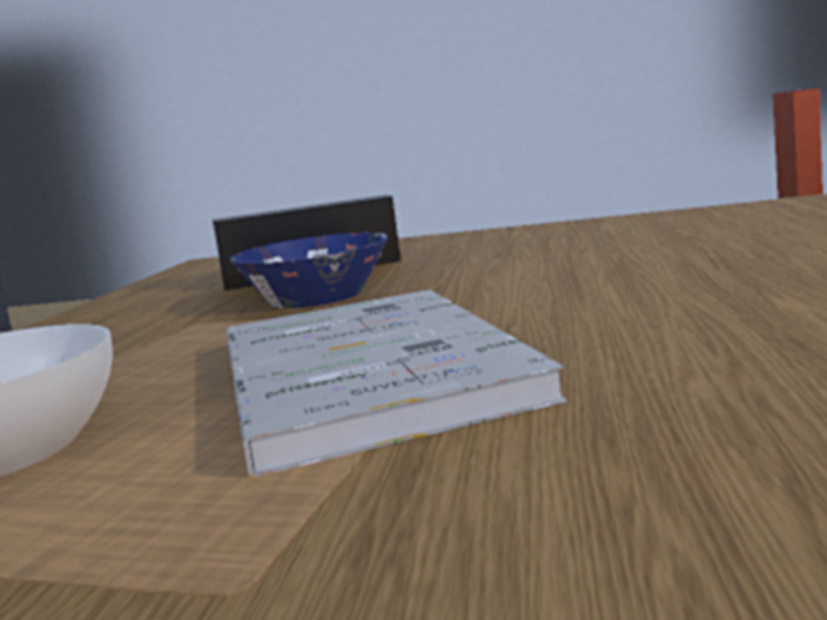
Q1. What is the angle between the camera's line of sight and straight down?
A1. about 77°

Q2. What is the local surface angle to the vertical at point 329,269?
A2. about 31°

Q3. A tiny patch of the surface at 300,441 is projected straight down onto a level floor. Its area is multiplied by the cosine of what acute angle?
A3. about 90°

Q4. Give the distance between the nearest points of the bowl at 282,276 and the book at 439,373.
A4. about 0.068 meters

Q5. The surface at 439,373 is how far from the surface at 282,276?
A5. about 0.250 meters

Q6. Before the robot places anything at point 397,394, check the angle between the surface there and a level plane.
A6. about 2°

